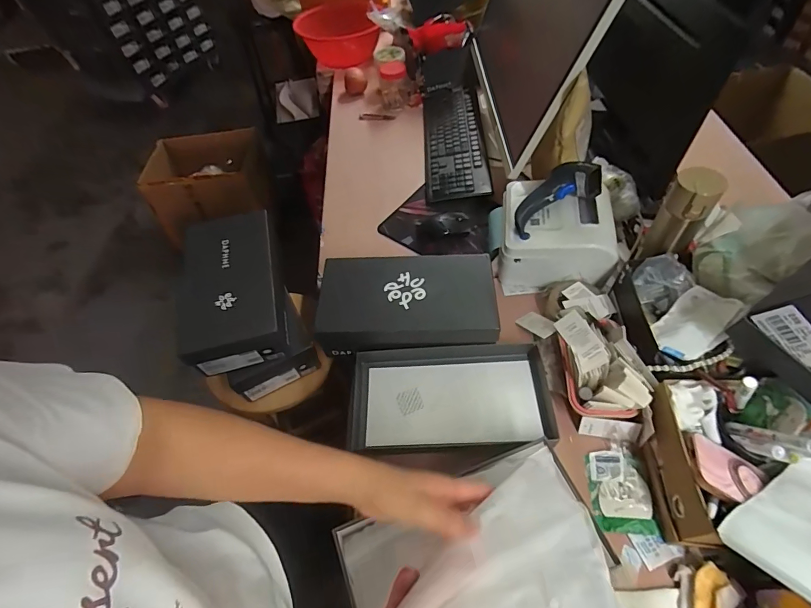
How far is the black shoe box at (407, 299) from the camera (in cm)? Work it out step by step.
Endpoints: (316, 307), (497, 302)
Real span ~ 32.0 cm
Span in pixels = sqrt((497 - 316)**2 + (307 - 302)**2) = 181 px
Focal length ~ 400 px
Distance from the camera = focal length * real span / span in pixels = 400 * 32.0 / 181 = 70.7 cm
